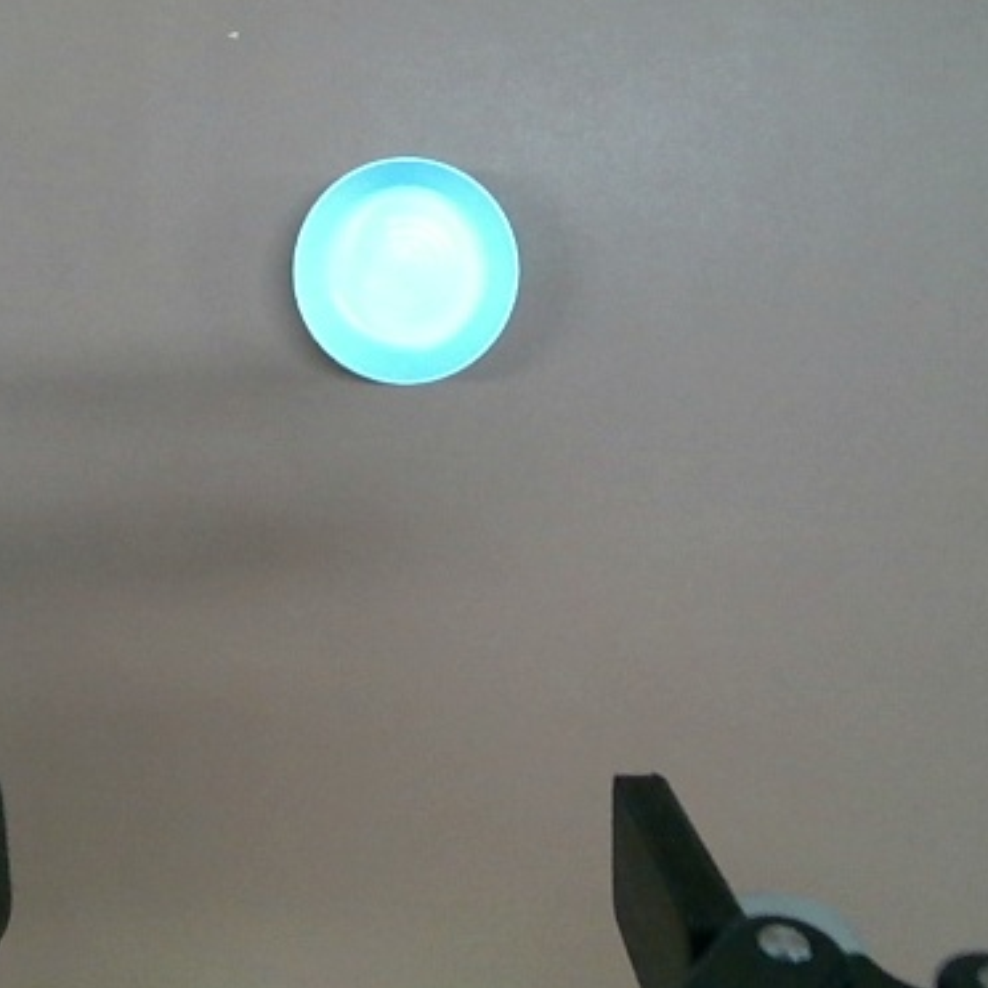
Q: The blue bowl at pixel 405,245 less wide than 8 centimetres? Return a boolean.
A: false
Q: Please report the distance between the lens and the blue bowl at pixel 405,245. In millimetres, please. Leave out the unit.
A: 588
